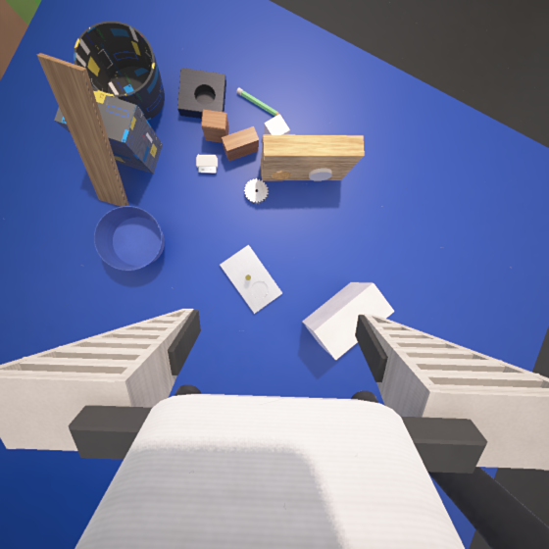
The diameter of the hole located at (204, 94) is 0.037 m.
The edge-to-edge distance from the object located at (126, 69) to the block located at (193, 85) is 0.026 m.
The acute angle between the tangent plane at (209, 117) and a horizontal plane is 0°.
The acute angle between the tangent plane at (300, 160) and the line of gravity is 1°.
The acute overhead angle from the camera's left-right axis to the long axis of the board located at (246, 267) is 55°.
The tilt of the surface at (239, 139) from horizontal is 1°.
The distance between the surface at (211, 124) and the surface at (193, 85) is 0.092 m.
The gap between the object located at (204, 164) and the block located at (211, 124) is 0.028 m.
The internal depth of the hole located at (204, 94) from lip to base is 0.016 m.
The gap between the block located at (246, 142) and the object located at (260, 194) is 0.051 m.
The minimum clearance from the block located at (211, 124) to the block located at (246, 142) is 0.007 m.
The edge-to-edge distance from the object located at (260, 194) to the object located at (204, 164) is 0.058 m.
